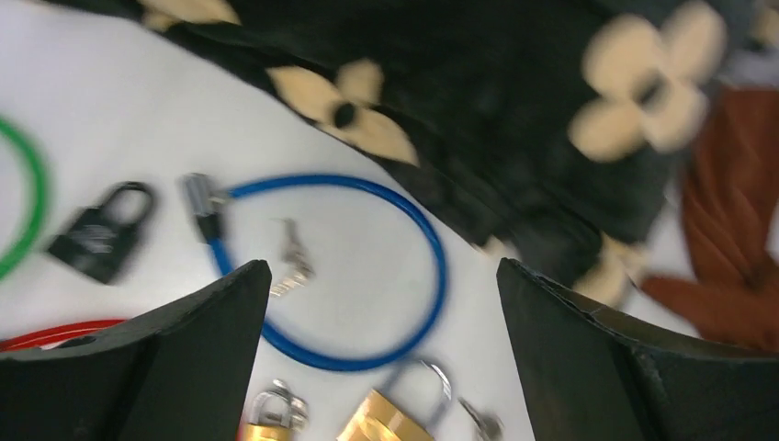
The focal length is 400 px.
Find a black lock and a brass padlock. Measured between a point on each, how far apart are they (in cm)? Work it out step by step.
Black lock: at (93, 247), depth ≈ 31.9 cm
Brass padlock: at (379, 423), depth ≈ 32.2 cm
Offset in the image plane ≈ 27.3 cm
Depth offset = 32.2 - 31.9 = 0.3 cm
Straight-line distance = √(offset in the image plane² + depth offset²) = √(27.3² + 0.3²) = 27.3 cm
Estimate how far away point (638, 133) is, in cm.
28.5
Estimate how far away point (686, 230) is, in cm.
41.0
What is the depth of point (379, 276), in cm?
36.8
